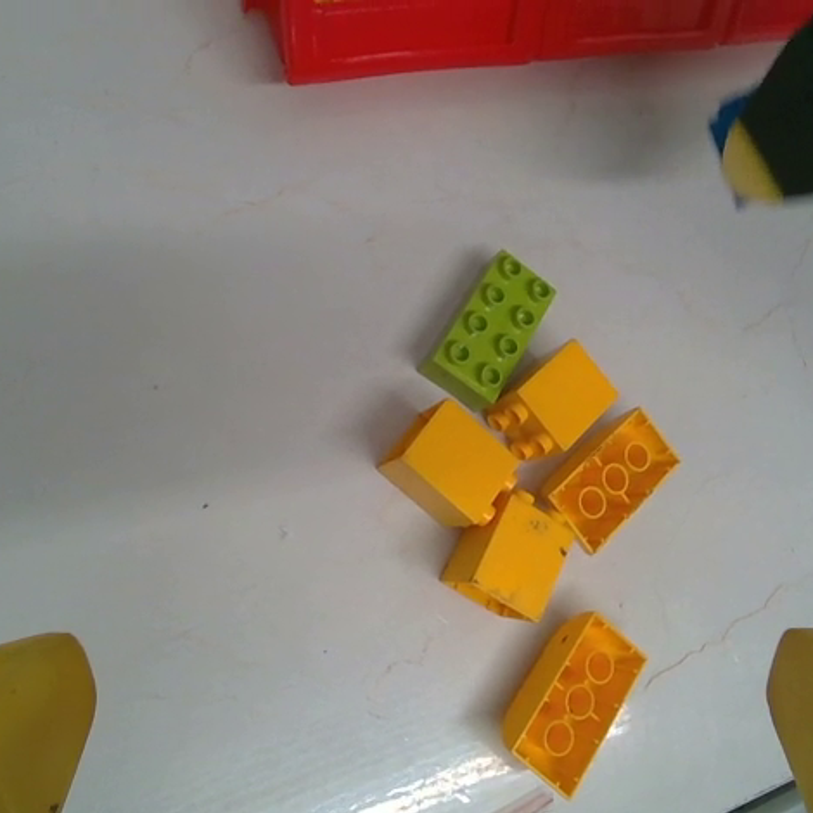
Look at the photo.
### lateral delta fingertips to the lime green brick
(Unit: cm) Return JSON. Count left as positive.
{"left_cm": -2.8}

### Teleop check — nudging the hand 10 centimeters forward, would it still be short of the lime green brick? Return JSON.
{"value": true}

